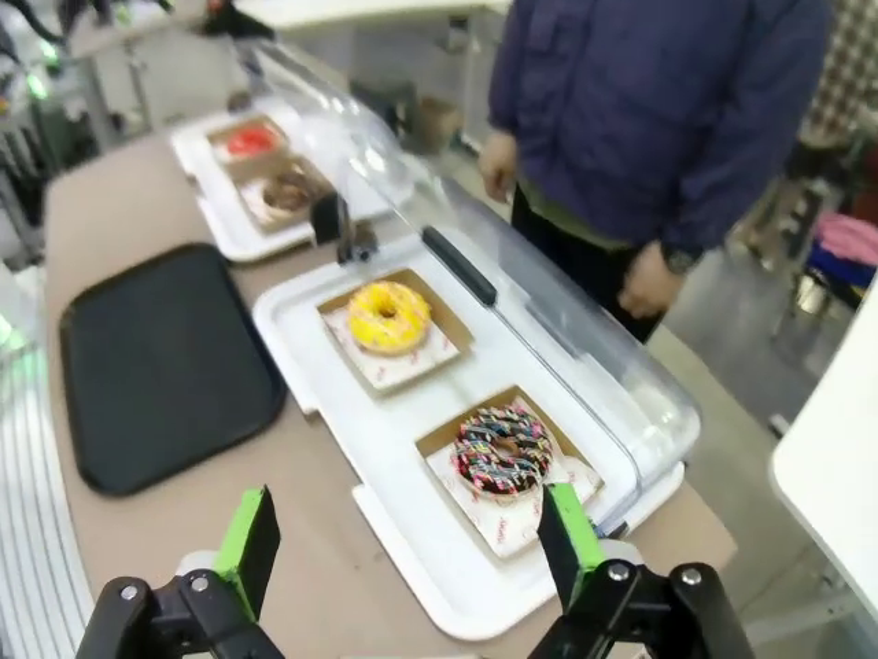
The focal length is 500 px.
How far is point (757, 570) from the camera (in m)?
1.08
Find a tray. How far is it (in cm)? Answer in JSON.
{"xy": [376, 431], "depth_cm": 51.6}
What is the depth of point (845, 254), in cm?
121.7
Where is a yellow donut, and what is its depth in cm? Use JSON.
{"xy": [388, 316], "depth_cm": 58.1}
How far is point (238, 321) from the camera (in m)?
0.61
